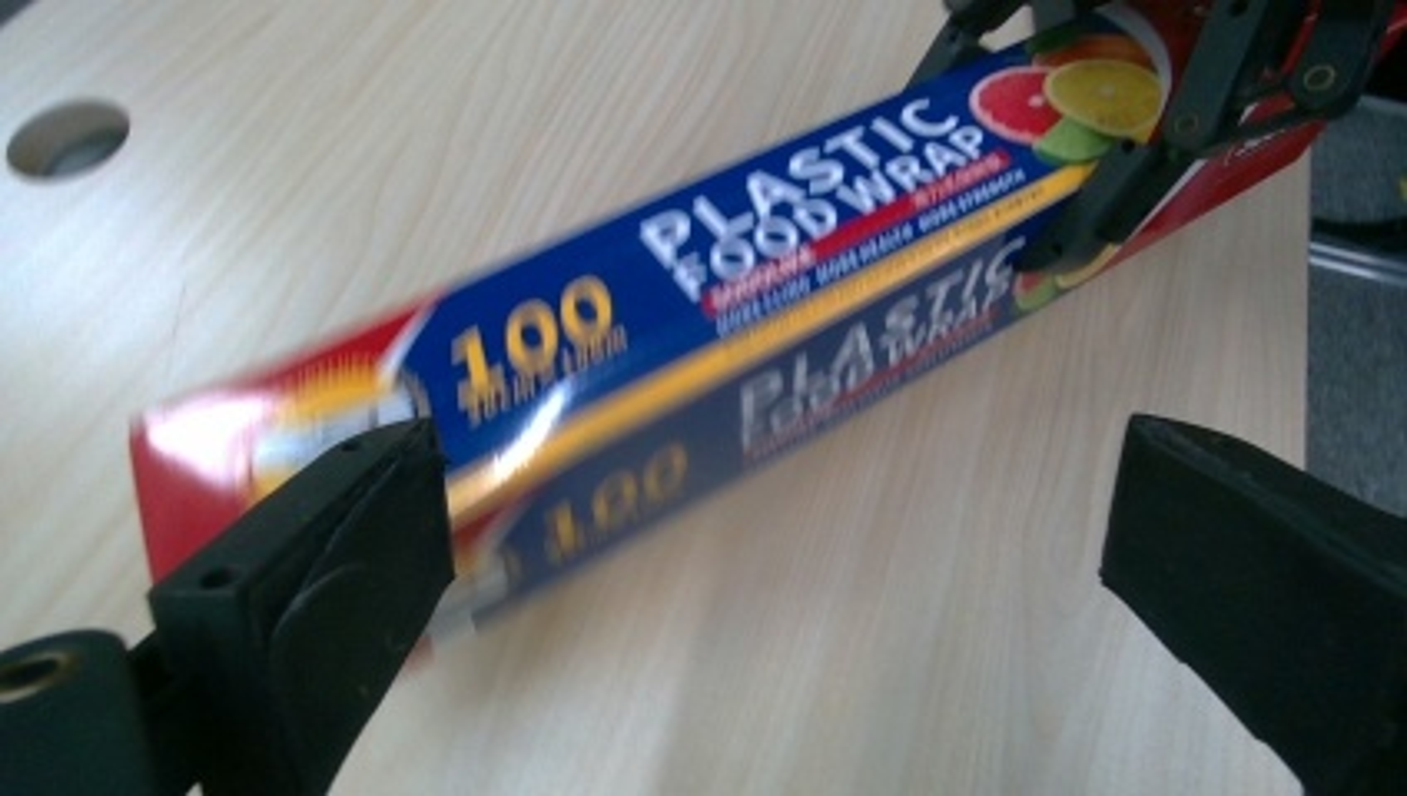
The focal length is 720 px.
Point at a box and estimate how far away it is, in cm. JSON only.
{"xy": [628, 366], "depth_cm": 14.7}
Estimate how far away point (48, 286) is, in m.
0.277
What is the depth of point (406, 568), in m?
0.081
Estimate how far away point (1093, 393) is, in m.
0.263
